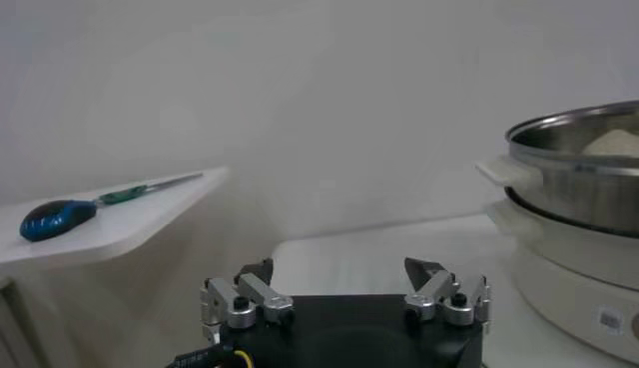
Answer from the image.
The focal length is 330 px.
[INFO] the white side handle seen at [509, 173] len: 7.8 cm
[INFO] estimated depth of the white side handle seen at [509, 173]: 35.8 cm
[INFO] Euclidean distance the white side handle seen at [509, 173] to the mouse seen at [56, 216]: 54.8 cm
